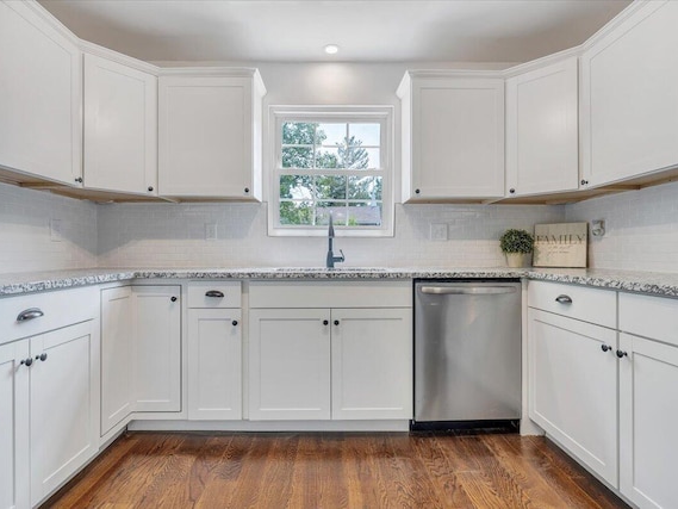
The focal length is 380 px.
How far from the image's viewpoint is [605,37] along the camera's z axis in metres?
1.93

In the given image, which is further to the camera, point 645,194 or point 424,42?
point 424,42

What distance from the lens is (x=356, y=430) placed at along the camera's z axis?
2178 millimetres

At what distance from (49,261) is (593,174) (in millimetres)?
3162

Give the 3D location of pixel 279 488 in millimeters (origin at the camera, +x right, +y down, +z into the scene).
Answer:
(-263, 1032, 1662)

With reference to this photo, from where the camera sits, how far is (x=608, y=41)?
1.91 m

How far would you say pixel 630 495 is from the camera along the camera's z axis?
1428 mm

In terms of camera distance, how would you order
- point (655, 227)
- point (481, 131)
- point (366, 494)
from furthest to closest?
point (481, 131)
point (655, 227)
point (366, 494)

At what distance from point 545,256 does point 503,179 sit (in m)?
0.64

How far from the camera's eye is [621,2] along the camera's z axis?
7.02 ft

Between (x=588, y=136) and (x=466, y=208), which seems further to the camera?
(x=466, y=208)

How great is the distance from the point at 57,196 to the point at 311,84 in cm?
183

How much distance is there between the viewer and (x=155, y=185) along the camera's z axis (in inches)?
93.7

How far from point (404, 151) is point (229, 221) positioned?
4.44 ft

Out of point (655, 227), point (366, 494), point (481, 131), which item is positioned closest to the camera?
point (366, 494)

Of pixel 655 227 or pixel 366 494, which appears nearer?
pixel 366 494

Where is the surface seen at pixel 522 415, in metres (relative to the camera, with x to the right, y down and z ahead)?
(1.05, 0.92, 2.15)

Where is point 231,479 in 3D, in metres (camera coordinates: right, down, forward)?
(-0.49, 1.03, 1.72)

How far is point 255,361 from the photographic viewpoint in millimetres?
2113

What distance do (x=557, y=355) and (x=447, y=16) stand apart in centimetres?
200

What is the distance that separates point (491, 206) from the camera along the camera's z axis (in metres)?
2.77

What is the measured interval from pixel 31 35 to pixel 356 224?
207cm

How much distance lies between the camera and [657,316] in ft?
4.30
